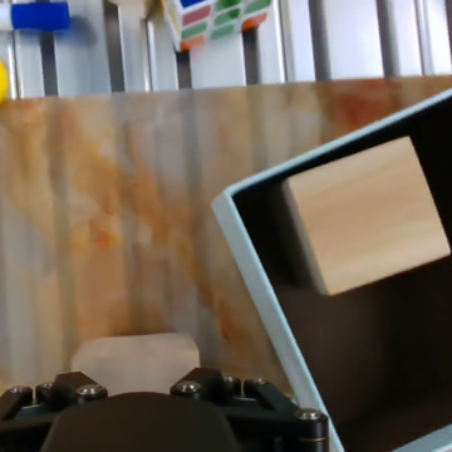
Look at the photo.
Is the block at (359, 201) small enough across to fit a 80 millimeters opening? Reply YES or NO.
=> YES
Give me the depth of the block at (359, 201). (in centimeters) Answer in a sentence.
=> The block at (359, 201) has a depth from the camera of 26.6 centimeters.
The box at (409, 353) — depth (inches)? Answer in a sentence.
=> The camera sees the box at (409, 353) at a depth of 12.3 inches.
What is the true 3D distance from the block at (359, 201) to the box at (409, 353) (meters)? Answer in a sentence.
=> The direct distance between the block at (359, 201) and the box at (409, 353) works out to 0.103 meters.
